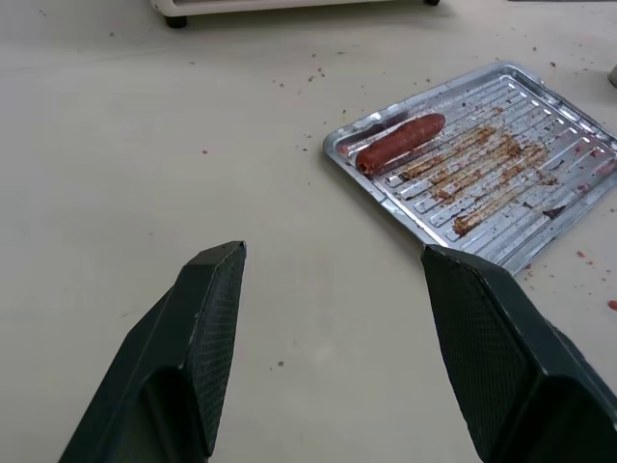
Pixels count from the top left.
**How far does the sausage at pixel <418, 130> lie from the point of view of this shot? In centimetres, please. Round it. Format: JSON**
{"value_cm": 27}

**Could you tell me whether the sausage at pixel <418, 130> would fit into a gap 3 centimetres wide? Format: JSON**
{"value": true}

